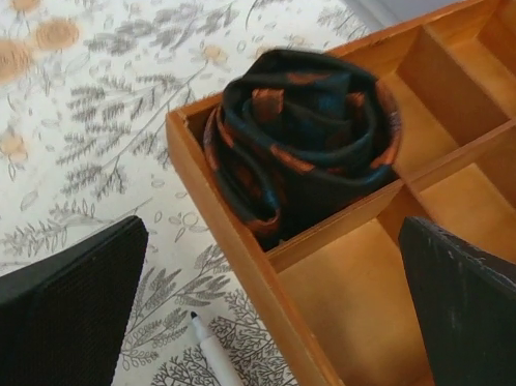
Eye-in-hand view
How far is the pen from the end effector fingertips?
a) 5.2 centimeters
b) 10.0 centimeters
c) 19.0 centimeters
d) 36.3 centimeters
=> b)
Given the gripper's current pointing direction, how far ahead of the fingertips is the flowery table cover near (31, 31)?
a) 18.0 centimeters
b) 123.7 centimeters
c) 34.3 centimeters
d) 65.1 centimeters
=> a)
Where does the flowery table cover sit laterally compared with the fingertips?
a) left: 16.2 centimeters
b) right: 16.2 centimeters
=> a)
